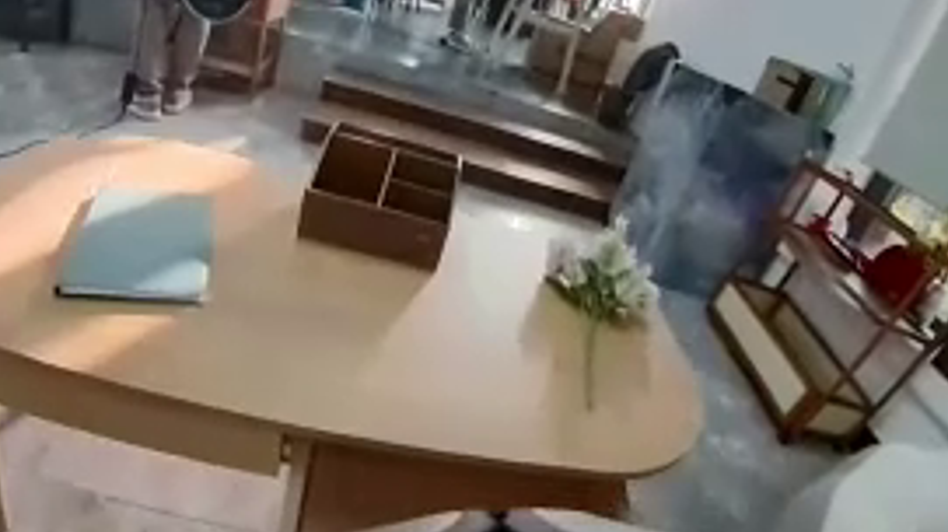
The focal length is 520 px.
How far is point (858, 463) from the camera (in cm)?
87.4
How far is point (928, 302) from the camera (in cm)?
134.8
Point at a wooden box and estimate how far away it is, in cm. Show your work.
Location: (383, 197)
Edge pixels: (311, 178), (449, 217)
Span in pixels = √((449 - 311)² + (217 - 178)²) = 143 px
Real span ≈ 19.6 cm
Distance = focal length × real span / span in pixels = 520 × 19.6 / 143 = 71.3 cm
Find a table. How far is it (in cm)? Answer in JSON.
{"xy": [292, 330], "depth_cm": 50.6}
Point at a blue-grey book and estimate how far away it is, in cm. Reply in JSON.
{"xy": [138, 250], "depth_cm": 50.8}
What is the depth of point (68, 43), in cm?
223.1
